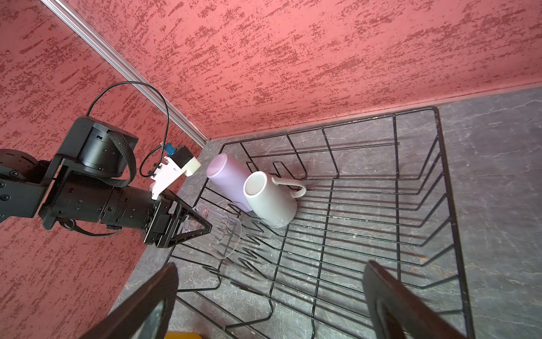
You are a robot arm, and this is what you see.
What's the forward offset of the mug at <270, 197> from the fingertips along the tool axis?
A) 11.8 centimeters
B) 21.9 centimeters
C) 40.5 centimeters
B)
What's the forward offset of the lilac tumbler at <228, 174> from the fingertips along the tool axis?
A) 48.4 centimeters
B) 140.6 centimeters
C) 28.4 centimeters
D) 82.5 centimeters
C)
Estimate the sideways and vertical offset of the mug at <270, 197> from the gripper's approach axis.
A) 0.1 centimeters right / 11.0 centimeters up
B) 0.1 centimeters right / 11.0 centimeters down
B)
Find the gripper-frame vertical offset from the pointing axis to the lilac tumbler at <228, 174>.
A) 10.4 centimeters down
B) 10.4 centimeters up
A)
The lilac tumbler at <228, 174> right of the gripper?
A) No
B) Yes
A)
